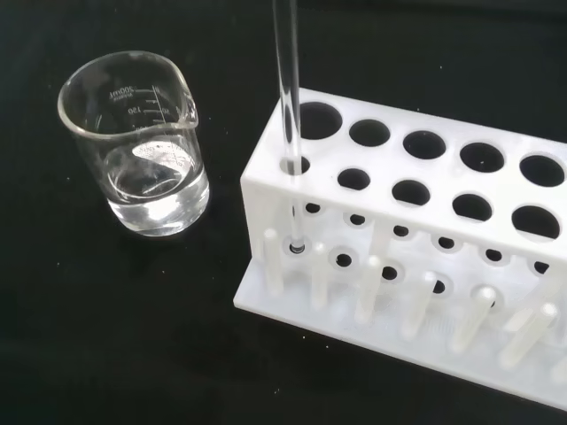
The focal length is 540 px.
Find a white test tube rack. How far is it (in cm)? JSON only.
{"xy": [416, 258], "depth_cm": 33.3}
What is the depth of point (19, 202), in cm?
37.2
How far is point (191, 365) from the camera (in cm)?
30.5
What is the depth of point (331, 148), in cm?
27.6
